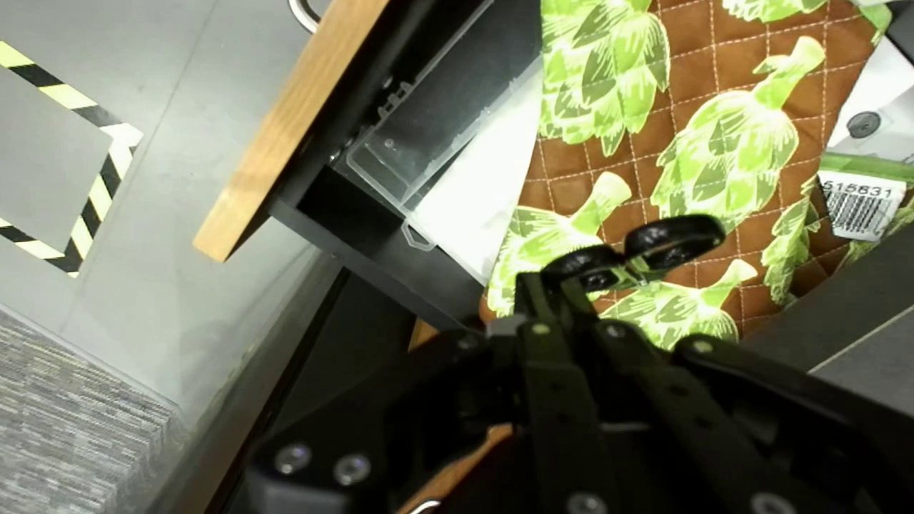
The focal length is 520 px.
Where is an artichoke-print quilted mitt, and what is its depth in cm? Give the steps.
Position in the image: (725, 158)
Endpoints: (708, 101), (782, 166)
Span in pixels = √((782 - 708)² + (166 - 101)²) = 98 px
Actual span ≈ 5.0 cm
Distance = focal length · actual span / span in pixels = 520 · 5.0 / 98 = 26.5 cm
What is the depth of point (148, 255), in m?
1.27
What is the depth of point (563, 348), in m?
0.12
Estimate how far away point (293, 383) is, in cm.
72.7
